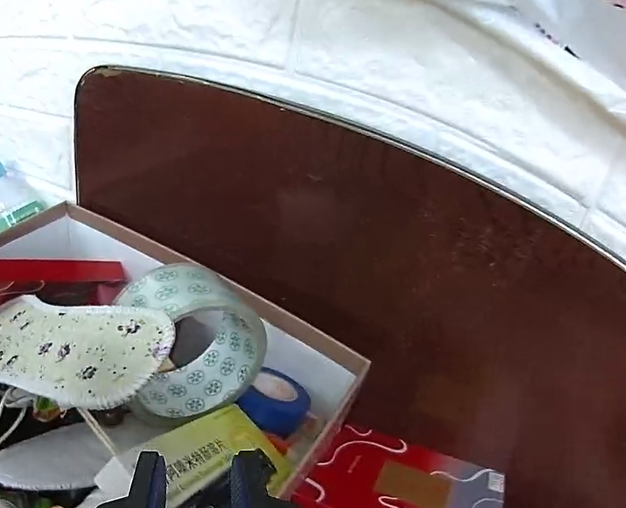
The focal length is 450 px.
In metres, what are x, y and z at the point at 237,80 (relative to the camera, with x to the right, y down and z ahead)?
(-0.040, -0.107, 0.261)

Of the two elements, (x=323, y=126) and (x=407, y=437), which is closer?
(x=323, y=126)

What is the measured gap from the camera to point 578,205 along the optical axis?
217 millimetres

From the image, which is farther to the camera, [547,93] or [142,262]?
[142,262]

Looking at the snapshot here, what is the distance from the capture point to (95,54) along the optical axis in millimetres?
284

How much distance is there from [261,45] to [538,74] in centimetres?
15.3

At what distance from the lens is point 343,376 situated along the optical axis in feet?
0.860

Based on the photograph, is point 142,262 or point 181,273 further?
point 142,262

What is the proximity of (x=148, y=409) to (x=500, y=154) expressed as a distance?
9.32 inches

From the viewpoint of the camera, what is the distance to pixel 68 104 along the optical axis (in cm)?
31.3

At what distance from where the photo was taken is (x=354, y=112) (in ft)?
0.808

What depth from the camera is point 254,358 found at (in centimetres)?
24.7

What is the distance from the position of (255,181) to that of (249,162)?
0.038 feet

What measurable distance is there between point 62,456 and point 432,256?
215 millimetres

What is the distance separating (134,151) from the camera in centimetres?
29.5

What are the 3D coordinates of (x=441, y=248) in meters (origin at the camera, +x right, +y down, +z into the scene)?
(0.070, -0.005, 0.239)

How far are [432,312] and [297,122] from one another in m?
0.129

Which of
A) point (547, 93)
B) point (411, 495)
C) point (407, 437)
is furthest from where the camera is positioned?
point (407, 437)

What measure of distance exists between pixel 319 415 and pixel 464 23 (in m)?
0.239

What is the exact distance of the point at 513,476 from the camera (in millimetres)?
267

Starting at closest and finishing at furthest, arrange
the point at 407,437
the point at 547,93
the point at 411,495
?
1. the point at 547,93
2. the point at 411,495
3. the point at 407,437

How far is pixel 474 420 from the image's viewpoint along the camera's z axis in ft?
0.877

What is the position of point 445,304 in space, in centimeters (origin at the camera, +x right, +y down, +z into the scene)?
(7.6, 2.6, 25.0)
